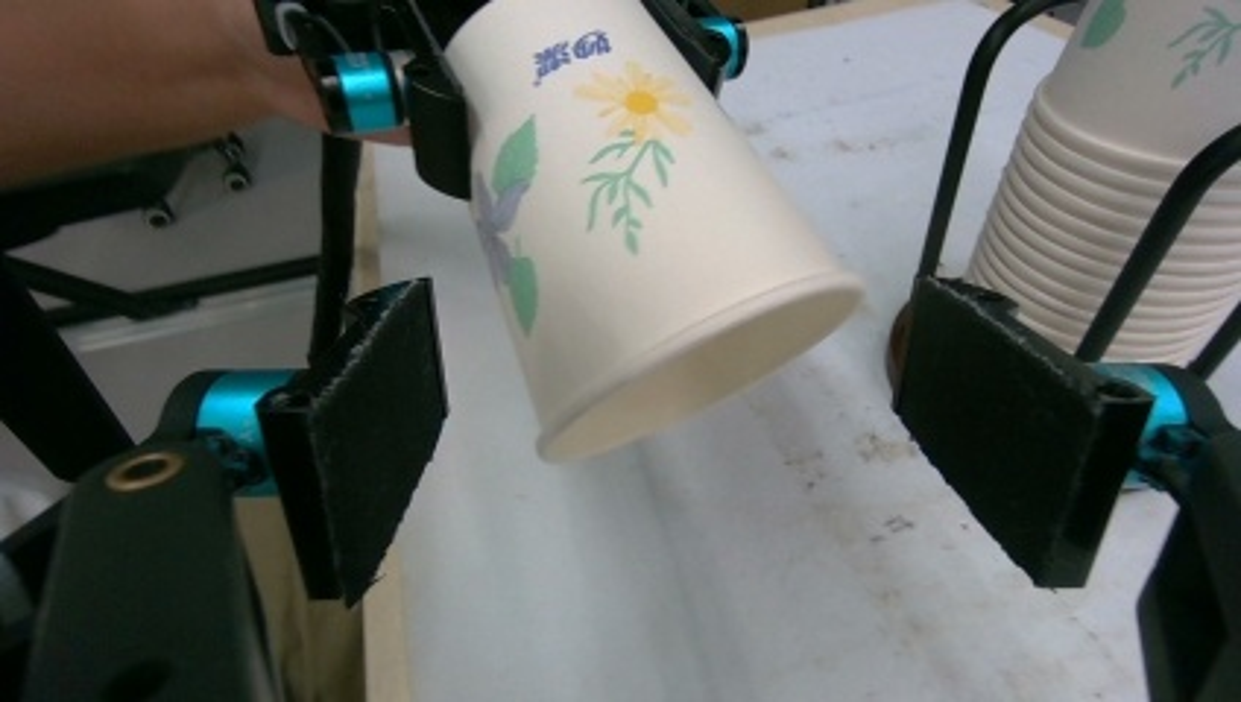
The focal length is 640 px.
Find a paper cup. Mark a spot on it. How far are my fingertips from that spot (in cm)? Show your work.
Where the fingertips would meet: at (669, 387), depth ≈ 11.2 cm
Paper cup: at (674, 285), depth ≈ 9.7 cm
Ahead = object depth - fingertip depth = 9.7 - 11.2 = -1.5 cm
Right of the fingertips ≈ 0.0 cm
Down from the fingertips ≈ -1.6 cm
Straight-line distance = √(ahead² + right² + down²) = √((-1.5)² + 0.0² + (-1.6)²) = 2.2 cm
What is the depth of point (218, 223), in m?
1.662
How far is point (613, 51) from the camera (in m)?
0.116
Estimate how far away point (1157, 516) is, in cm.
20.3
